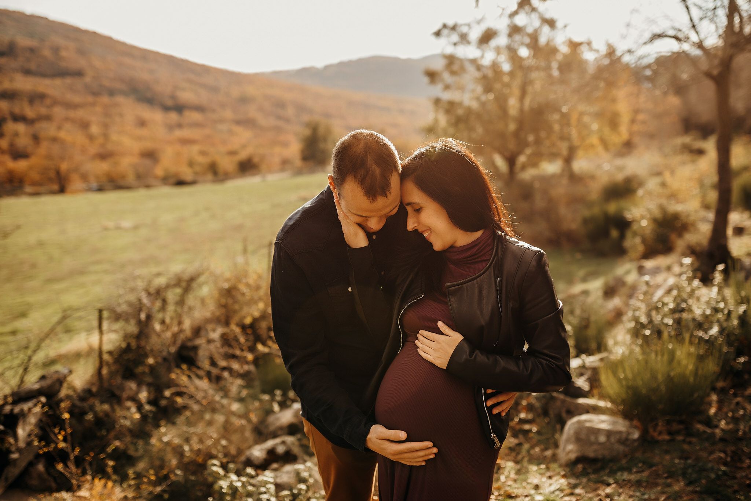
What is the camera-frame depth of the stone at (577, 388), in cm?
418.8
